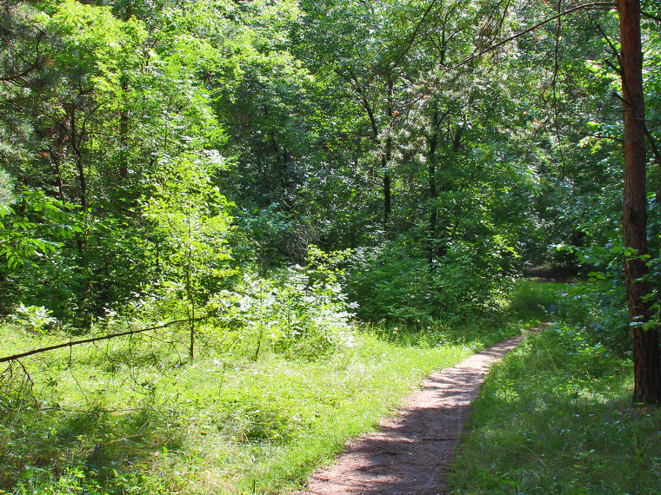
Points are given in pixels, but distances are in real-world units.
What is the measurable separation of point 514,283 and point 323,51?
440 inches

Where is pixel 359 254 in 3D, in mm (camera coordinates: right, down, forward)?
(1006, 237, 19684)

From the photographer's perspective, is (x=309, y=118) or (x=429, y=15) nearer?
(x=429, y=15)

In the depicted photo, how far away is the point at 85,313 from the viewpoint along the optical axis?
1392 cm

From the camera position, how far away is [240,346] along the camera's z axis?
9796 millimetres

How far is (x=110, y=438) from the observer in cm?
584

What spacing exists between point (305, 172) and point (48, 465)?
61.4 ft

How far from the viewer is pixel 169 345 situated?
354 inches

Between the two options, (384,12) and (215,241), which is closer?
(215,241)

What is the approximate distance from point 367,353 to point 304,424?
15.8 ft

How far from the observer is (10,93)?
761 centimetres

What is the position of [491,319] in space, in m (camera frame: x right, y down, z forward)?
(5.39, 2.40, 19.02)

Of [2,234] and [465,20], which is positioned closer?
[2,234]

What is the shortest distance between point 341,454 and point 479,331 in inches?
467

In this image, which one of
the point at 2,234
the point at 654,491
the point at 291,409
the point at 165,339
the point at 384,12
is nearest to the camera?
the point at 654,491

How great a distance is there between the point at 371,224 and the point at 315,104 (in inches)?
200

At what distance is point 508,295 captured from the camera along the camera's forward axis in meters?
21.9

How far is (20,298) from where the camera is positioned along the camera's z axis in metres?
13.5

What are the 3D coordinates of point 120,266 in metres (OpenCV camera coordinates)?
(-5.33, 0.49, 14.83)

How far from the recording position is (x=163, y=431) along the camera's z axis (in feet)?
19.9

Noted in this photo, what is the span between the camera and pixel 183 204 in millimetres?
10109

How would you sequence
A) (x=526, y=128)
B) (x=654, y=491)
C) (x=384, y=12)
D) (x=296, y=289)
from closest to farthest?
(x=654, y=491) < (x=296, y=289) < (x=526, y=128) < (x=384, y=12)

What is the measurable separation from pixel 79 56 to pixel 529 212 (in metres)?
16.2
